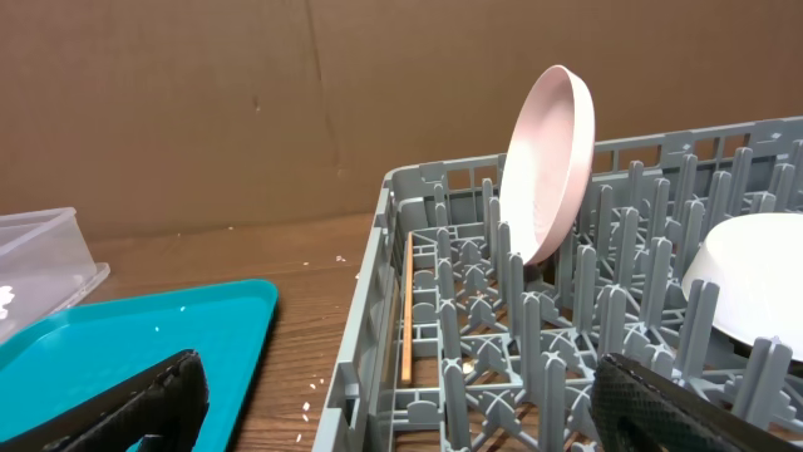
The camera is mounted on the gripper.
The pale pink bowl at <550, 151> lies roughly 37 centimeters from the fingertips.
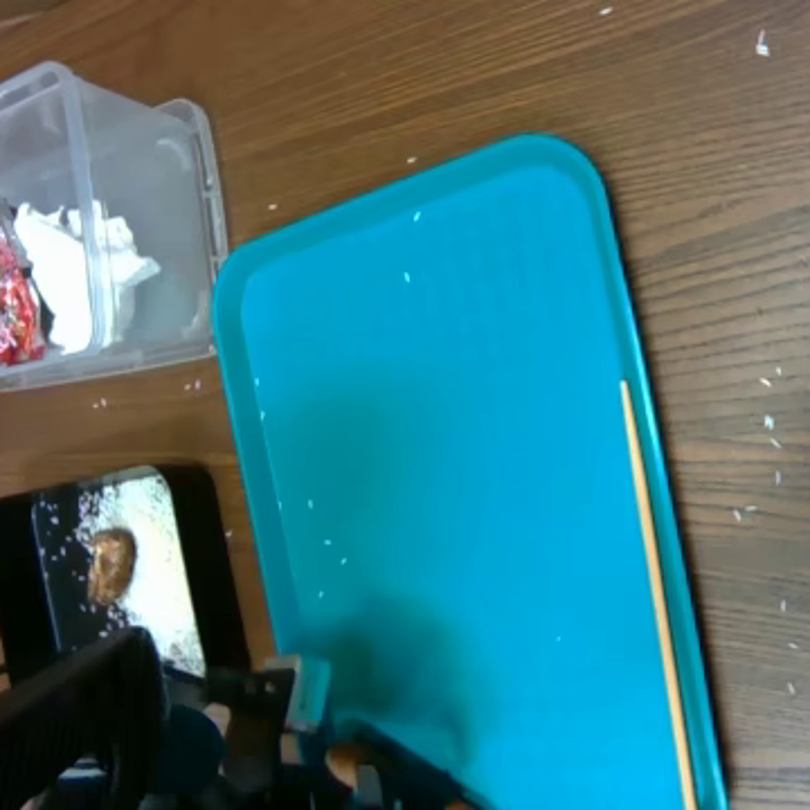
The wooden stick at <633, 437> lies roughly 30 centimeters from the fingertips.
